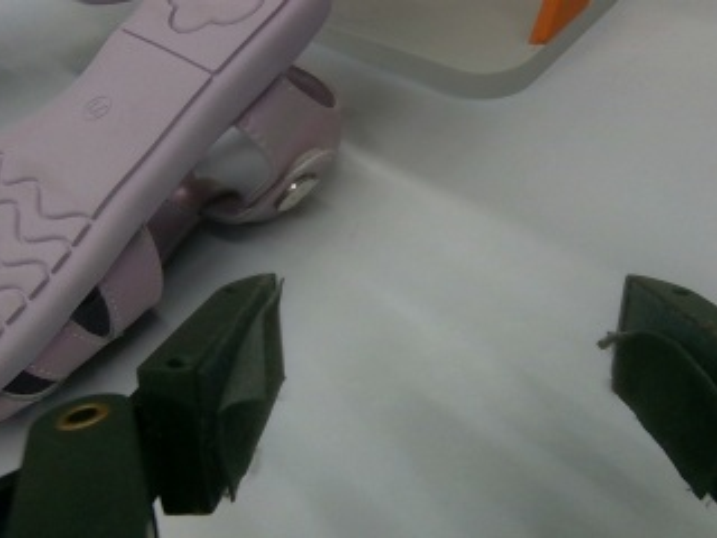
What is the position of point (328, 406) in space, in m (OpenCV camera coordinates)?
(-0.008, 0.039, 0.138)

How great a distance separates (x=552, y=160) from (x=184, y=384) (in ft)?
0.513

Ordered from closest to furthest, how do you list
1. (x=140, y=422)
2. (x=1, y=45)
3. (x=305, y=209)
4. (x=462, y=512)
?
(x=140, y=422) < (x=462, y=512) < (x=305, y=209) < (x=1, y=45)

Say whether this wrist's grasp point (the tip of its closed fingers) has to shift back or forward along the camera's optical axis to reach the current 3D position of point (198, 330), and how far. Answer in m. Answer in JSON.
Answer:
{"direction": "back", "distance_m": 0.037}

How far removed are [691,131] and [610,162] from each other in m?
0.035

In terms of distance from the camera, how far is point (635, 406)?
0.290 feet

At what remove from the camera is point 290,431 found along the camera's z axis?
0.448ft

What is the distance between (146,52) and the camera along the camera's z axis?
5.64 inches

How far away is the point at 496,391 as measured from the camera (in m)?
0.131

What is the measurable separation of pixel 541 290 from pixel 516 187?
0.044 m

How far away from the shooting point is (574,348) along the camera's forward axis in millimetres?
133

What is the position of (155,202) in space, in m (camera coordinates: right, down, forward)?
(-0.055, -0.018, 0.139)

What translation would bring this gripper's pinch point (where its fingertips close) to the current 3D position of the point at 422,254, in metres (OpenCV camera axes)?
(0.003, -0.011, 0.052)

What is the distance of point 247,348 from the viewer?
79 millimetres

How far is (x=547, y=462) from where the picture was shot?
0.387ft

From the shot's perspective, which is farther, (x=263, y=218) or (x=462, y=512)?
(x=263, y=218)

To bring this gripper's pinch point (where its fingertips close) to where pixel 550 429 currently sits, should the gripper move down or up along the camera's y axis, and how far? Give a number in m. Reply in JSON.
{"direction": "down", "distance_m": 0.035}

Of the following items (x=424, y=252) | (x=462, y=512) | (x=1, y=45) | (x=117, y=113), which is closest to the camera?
(x=462, y=512)

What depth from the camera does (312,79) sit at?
173 mm

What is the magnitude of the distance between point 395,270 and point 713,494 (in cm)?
10.7

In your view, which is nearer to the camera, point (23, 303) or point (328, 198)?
point (23, 303)

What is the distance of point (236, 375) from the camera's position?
75mm

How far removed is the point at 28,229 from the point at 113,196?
23mm

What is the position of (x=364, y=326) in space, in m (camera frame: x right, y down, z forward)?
(0.002, 0.018, 0.151)

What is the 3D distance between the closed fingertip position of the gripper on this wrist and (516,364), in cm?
4.0

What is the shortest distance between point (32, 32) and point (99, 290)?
0.878 feet
